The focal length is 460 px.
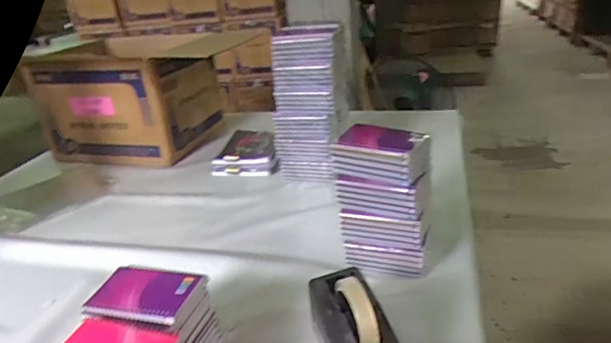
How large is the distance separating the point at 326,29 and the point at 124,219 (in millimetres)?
603

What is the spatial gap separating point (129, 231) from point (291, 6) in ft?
3.983

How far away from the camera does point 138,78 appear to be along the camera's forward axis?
42.64 inches

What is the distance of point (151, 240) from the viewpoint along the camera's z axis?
96.6 cm

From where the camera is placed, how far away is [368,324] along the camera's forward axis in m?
0.534

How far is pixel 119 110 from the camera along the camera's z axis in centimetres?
114.3

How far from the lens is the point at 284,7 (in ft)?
6.345

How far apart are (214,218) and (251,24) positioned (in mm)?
1298

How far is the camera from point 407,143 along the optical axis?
0.660m

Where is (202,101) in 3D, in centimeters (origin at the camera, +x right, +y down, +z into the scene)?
(-28.2, -19.2, 125.8)

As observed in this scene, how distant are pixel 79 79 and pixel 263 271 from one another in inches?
28.74

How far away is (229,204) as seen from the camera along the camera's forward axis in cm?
98.3

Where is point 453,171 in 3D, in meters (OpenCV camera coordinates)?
(0.309, -0.001, 0.961)

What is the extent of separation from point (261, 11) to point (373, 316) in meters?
1.635

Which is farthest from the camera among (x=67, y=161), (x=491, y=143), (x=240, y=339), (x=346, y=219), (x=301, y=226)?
(x=491, y=143)

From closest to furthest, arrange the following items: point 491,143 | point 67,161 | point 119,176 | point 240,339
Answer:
point 240,339 → point 119,176 → point 67,161 → point 491,143

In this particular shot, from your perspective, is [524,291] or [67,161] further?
[524,291]

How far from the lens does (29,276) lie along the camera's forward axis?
2.730 feet

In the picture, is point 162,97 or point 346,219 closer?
point 346,219

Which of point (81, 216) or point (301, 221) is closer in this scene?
point (301, 221)

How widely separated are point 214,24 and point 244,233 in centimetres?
150.2

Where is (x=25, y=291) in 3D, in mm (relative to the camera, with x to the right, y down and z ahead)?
(-485, 209, 796)

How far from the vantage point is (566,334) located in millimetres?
1571
